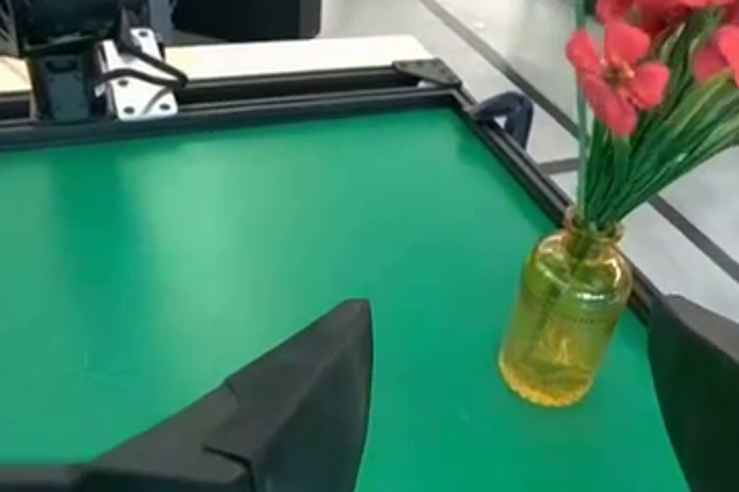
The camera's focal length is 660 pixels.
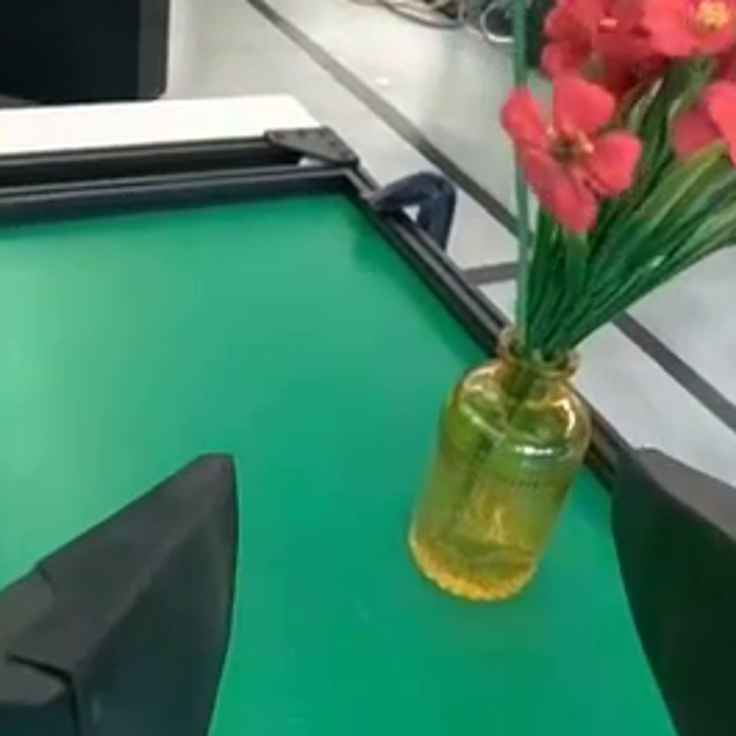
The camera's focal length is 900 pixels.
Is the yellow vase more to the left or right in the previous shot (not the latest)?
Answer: right
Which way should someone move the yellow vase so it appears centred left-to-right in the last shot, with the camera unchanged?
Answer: left
